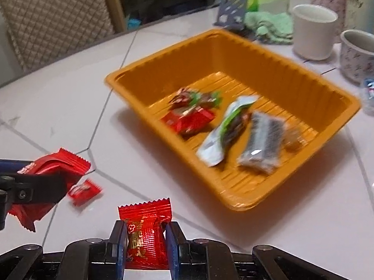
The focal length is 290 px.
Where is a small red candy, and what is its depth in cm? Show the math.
Pixel: (85, 191)
Edges: (71, 200), (97, 184)
Span in pixels = sqrt((97 - 71)**2 + (200 - 184)**2) = 31 px
Real span ~ 3.7 cm
Distance from the camera = focal length * real span / span in pixels = 290 * 3.7 / 31 = 34.6 cm
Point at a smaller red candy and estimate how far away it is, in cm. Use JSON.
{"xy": [144, 232], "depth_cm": 14.1}
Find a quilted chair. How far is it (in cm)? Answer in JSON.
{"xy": [54, 7], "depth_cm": 103.7}
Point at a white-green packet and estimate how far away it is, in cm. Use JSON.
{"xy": [226, 132], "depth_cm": 33.2}
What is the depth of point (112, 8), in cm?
104.5
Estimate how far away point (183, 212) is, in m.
0.308
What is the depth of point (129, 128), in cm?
41.6
